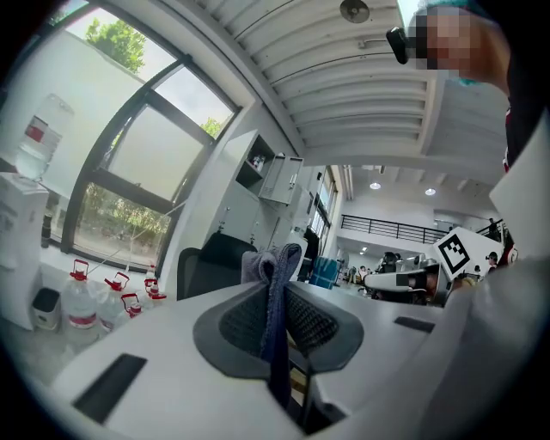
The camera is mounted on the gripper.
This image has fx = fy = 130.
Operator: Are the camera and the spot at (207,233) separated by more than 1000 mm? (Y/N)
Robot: N.
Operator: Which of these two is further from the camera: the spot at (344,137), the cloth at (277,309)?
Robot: Looks like the spot at (344,137).
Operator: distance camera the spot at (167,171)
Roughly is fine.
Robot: Somewhere near 1052 mm.
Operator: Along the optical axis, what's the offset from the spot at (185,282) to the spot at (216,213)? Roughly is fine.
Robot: About 182 mm further away.
